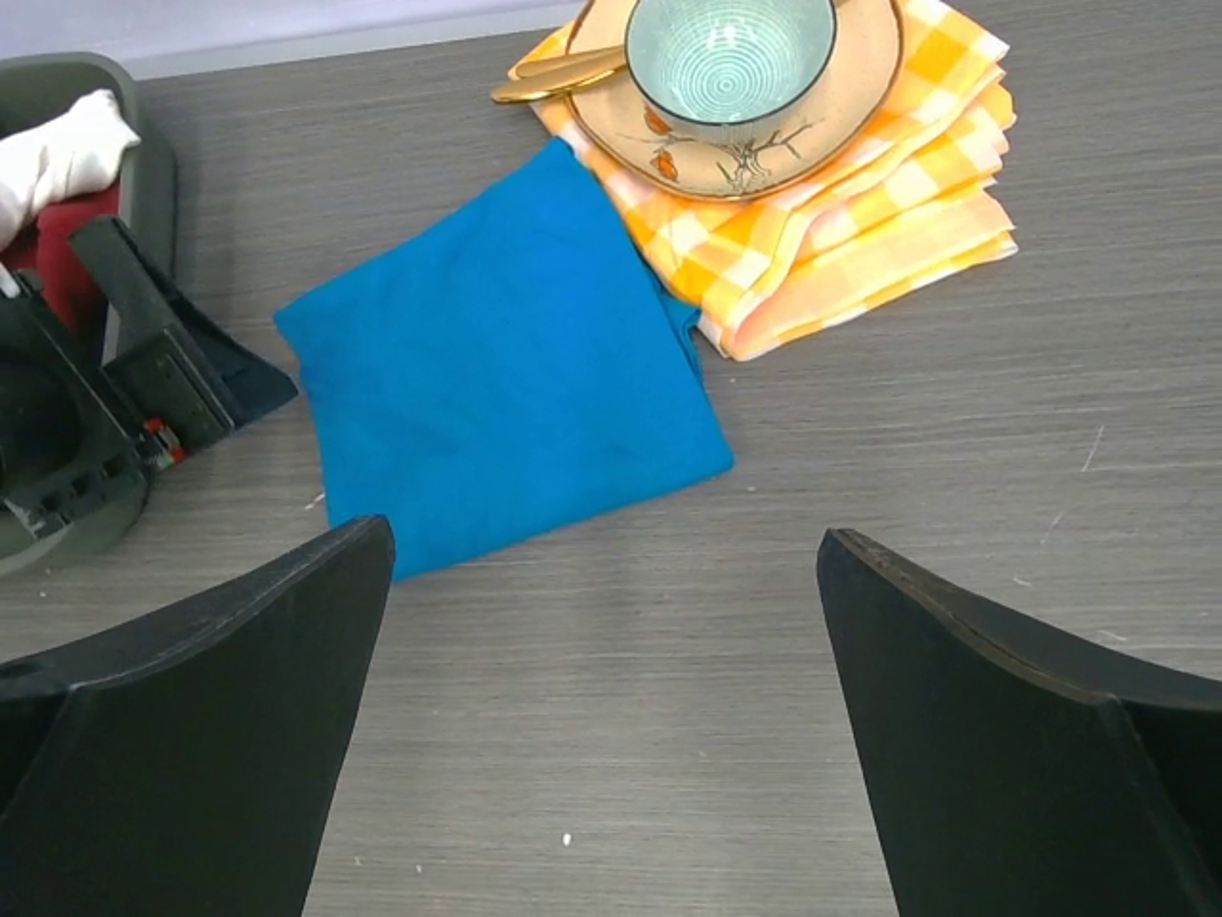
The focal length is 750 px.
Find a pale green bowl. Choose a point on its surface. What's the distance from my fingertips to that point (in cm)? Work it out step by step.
Where the fingertips would meet: at (599, 548), depth ≈ 14.9 cm
Pale green bowl: at (732, 48), depth ≈ 41.2 cm
Ahead = object depth - fingertip depth = 41.2 - 14.9 = 26.3 cm
Right of the fingertips ≈ 6.8 cm
Down from the fingertips ≈ -24.5 cm
Total distance = √(ahead² + right² + down²) = √(26.3² + 6.8² + (-24.5)²) = 36.6 cm
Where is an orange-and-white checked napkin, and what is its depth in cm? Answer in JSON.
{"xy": [869, 203], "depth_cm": 41.9}
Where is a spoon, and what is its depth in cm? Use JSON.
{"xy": [554, 73], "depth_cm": 45.9}
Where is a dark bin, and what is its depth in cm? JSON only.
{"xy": [155, 134], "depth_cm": 49.4}
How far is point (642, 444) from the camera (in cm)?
39.4
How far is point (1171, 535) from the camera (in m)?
0.370
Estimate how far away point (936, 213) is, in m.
0.419
